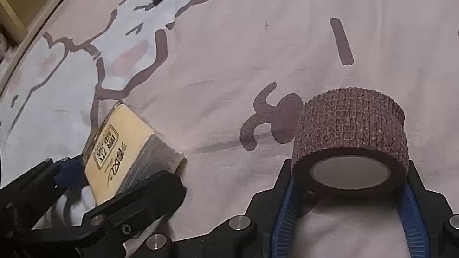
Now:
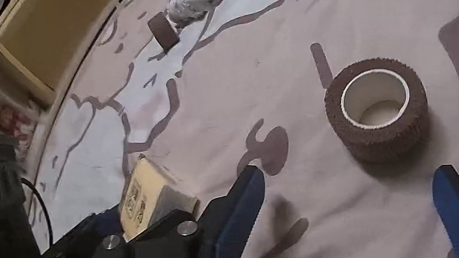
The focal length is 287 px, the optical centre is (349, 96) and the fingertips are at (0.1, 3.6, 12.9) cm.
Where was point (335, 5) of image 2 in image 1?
out of view
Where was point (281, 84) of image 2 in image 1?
[294, 50]
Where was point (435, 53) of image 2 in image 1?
[454, 47]
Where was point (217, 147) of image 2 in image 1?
[213, 104]
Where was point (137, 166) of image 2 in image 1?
[113, 113]
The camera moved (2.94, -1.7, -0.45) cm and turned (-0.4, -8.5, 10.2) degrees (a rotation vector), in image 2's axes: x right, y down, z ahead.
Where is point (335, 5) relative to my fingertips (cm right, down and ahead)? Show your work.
Same point in image 1: out of view, so can't triangulate
Depth by eye ≈ 19.9 cm
Right of the camera ≈ -1.0 cm
Down from the camera ≈ -6.5 cm
Offset = (right, down, depth) - fingertips = (-1.0, -6.5, 19.9) - (0.1, 3.6, 12.9) = (-1.1, -10.1, 7.0) cm
Is that point where the fingertips would close? no
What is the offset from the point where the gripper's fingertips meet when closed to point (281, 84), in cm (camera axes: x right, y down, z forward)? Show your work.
Same point in image 1: (294, 50)
Lens distortion: small
With the camera's turn undone = (294, 50) rotated by (0.4, 8.5, -10.2) degrees = (330, 55)
Disparity in x = 330 - 281 = 49 px
Pixels from centre = 330 - 349 = -19 px
Depth = (focal length × move right - pixels from centre × move ahead) / disparity = (287 × 2.94 - (-19) × (-0.45)) / 49 = (843.78 - 8.55) / 49 = 835.23 / 49 = 17.0 cm
Right of the camera = (x - centre x) × depth / focal length = (281 - 349) × 17.0 / 287 = -4.0 cm
Down from the camera = (y - centre y) × depth / focal length = (84 - 96) × 17.0 / 287 = -0.7 cm
Offset = (right, down, depth) - fingertips = (-4.0, -0.7, 17.0) - (0.1, 3.6, 12.9) = (-4.1, -4.3, 4.1) cm
Is that point where the fingertips would close? no
